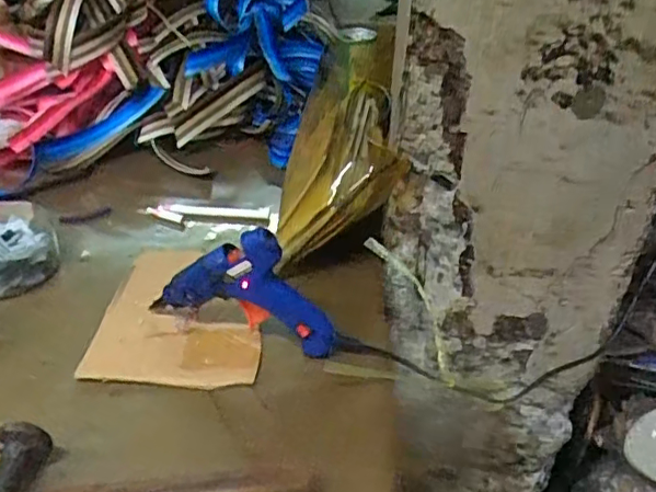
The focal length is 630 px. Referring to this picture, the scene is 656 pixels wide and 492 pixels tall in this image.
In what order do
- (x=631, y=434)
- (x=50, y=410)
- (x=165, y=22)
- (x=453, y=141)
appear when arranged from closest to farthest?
(x=50, y=410), (x=453, y=141), (x=631, y=434), (x=165, y=22)

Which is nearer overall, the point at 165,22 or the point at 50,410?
the point at 50,410

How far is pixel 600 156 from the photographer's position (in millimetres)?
475

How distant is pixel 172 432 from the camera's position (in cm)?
40.9

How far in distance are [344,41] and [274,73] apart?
0.104 metres

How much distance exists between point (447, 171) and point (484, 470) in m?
0.355

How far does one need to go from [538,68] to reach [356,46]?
38.6 cm

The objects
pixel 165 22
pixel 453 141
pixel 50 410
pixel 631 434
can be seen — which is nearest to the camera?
pixel 50 410

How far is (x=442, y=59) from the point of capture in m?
0.455

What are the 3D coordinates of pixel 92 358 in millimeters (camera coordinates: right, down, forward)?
(-174, 83, 467)

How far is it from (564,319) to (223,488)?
34.0 centimetres

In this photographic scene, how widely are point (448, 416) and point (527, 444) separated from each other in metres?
0.092

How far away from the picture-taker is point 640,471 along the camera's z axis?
2.210 ft

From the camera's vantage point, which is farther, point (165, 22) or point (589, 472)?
point (165, 22)

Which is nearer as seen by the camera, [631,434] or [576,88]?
[576,88]

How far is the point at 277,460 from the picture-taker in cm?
39.7

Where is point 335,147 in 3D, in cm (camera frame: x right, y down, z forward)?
(0.7, -9.1, 58.4)

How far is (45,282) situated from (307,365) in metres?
0.243

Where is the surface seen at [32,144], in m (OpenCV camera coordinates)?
(-0.324, -0.112, 0.693)

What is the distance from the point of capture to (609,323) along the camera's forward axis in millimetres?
562

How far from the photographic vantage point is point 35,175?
73.2cm

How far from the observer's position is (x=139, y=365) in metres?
0.462

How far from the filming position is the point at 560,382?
603mm
